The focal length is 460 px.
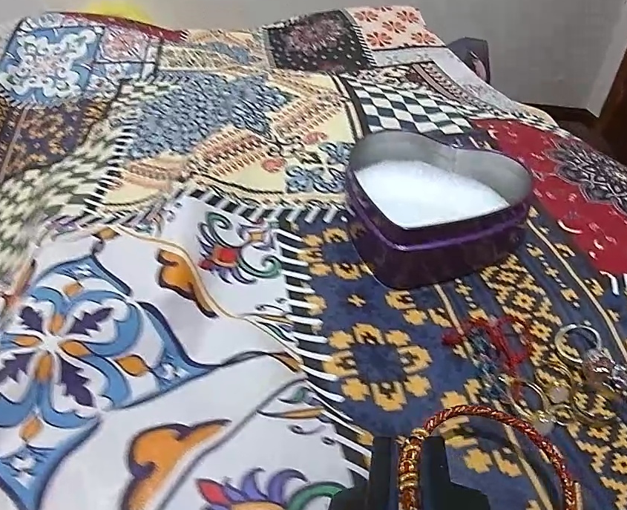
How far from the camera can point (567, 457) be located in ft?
0.433

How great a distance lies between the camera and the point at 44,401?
0.123 meters

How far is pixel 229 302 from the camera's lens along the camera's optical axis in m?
0.196

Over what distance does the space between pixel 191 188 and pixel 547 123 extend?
15.68 inches

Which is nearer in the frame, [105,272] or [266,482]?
[266,482]

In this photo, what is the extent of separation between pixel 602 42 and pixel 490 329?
2.191m

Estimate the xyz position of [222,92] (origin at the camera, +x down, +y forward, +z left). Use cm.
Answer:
(-13.1, 34.6, 7.6)

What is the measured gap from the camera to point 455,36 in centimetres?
151.1

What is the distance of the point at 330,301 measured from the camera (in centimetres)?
19.9

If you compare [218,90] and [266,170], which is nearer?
[266,170]

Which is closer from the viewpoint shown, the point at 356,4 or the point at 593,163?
the point at 593,163

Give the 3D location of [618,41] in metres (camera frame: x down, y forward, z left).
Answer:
(-1.090, 1.622, -1.322)

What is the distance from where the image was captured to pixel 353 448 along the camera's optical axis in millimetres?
126

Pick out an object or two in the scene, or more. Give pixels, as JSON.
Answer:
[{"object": "purple heart-shaped tin", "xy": [441, 214]}, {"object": "orange-gold braided bracelet", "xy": [530, 444]}]

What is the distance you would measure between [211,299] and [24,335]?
0.082 meters

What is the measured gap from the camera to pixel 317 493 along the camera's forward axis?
10.6 cm

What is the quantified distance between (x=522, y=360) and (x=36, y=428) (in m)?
0.182

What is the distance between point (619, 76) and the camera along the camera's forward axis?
167.2 cm
